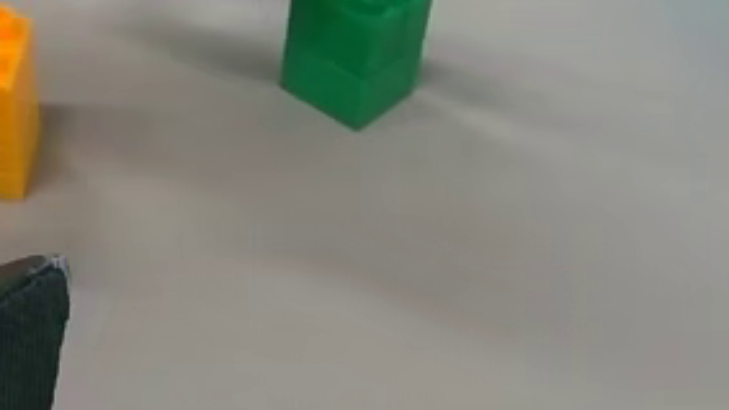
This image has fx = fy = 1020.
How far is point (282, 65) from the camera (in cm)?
32.4
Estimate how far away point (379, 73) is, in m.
0.301
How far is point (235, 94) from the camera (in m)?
0.310
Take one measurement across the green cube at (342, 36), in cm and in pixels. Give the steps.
Real size ~ 4.3 cm
Endpoints: (289, 27), (423, 50)
Apparent size = sqrt((423 - 289)**2 + (50 - 27)**2) = 136 px
